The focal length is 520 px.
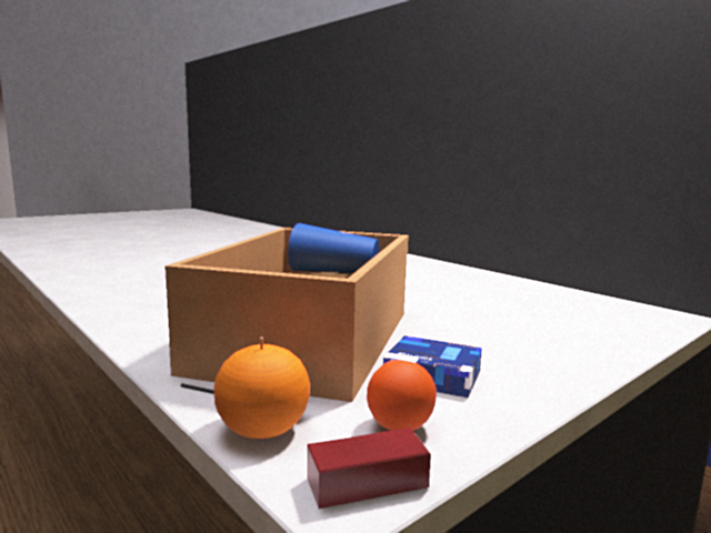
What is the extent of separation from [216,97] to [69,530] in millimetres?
1422

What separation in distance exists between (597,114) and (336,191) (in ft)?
2.382

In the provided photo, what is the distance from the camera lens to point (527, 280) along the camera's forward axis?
3.339 ft

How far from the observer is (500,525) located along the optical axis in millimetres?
1148

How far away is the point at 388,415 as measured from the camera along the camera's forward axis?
423 mm

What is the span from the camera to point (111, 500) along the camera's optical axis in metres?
1.354

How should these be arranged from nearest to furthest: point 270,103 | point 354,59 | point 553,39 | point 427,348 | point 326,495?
point 326,495
point 427,348
point 553,39
point 354,59
point 270,103

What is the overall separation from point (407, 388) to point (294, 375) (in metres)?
0.092

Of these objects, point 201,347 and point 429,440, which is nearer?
point 429,440

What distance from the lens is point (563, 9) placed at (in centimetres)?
90.5

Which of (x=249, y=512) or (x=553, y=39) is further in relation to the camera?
(x=553, y=39)

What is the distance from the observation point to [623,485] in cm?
92.8

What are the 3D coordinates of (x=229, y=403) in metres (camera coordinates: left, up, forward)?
(0.098, -0.107, 0.403)

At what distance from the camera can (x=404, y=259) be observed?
745 millimetres

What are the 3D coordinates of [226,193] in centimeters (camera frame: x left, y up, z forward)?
(48.1, 27.1, 192.3)

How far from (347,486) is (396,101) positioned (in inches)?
40.80

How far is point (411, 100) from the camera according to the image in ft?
3.908
